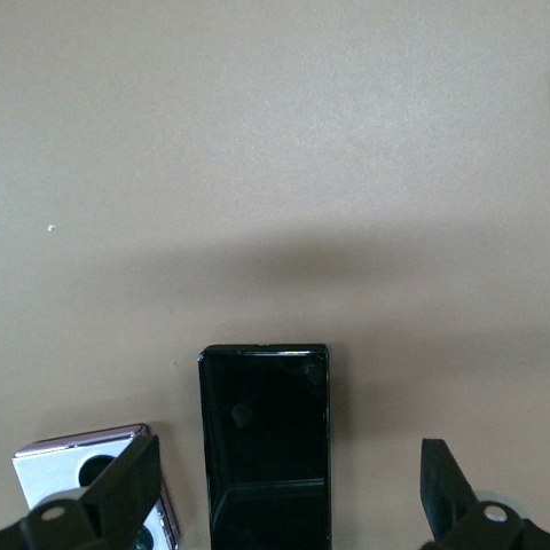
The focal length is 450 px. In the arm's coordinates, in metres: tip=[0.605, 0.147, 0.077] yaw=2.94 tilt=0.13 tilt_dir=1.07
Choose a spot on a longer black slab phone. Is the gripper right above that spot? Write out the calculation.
Longer black slab phone: pixel (264, 392)
Where the gripper would land: (305, 367)
Offset right in the image ≈ -0.022 m
Offset up in the image ≈ -0.015 m
Image right, in the arm's axes = (cos(yaw), sin(yaw)) = (cos(2.94), sin(2.94)) = (-0.980, 0.200)
Image up, in the arm's axes = (-sin(yaw), cos(yaw)) = (-0.200, -0.980)
Move = offset right × image right + offset up × image up = -0.022 × (-0.980, 0.200) + (-0.015) × (-0.200, -0.980) = (0.025, 0.010) m
Goal = tip + move = (0.605, 0.147) + (0.025, 0.010) = (0.630, 0.157) m
Distance to move = √(0.025² + 0.010²) = 0.027 m
Lined up (within 0.02 m)? 0.027 ≥ 0.02, so no
